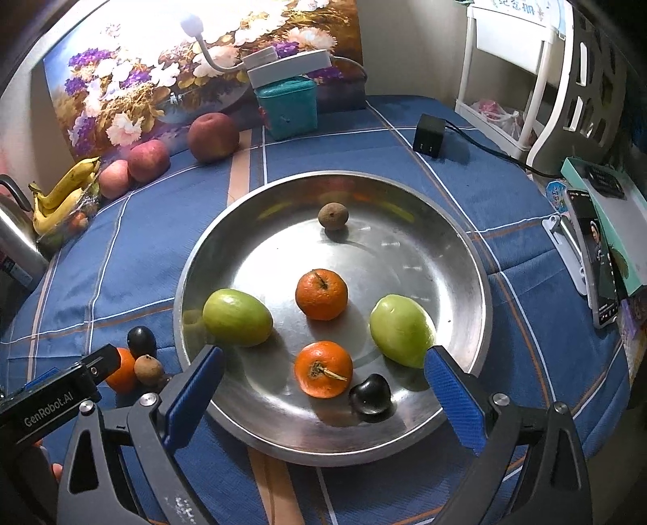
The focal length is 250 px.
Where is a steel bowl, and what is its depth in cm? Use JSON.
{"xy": [398, 245], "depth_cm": 21.1}
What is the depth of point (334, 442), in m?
0.122
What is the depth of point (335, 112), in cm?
36.4
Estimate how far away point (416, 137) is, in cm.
27.0
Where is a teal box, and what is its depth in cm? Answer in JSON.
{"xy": [288, 103], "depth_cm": 27.5}
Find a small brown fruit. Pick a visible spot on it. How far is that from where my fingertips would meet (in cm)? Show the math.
Where the fingertips would meet: at (324, 345), depth: about 12.9 cm
Small brown fruit: at (333, 215), depth: about 20.9 cm
Ahead = object depth - fingertip depth = 20.9 - 12.9 = 8.0 cm
Right of the fingertips: about 0.9 cm
Down from the fingertips: about -9.0 cm
Distance = sqrt(ahead^2 + right^2 + down^2) = sqrt(8.0^2 + 0.9^2 + (-9.0)^2) = 12.1 cm
